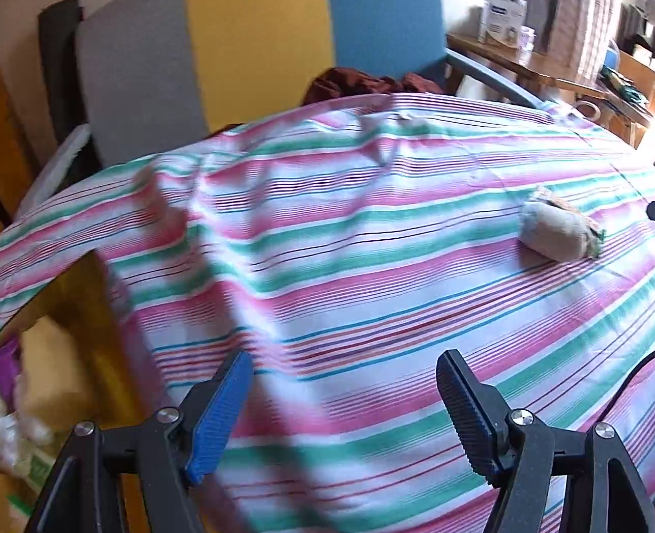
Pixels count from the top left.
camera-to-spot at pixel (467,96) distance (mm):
1217
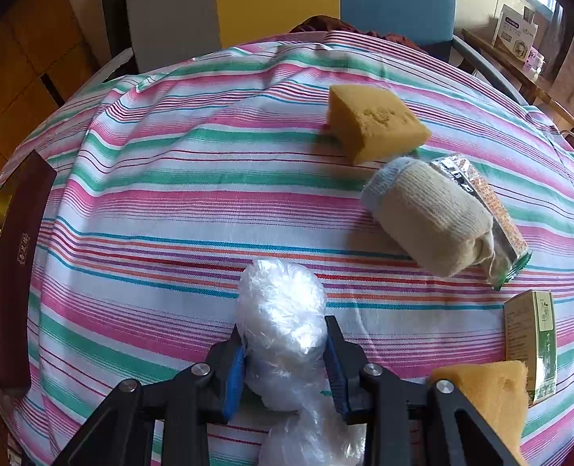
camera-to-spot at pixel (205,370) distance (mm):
71
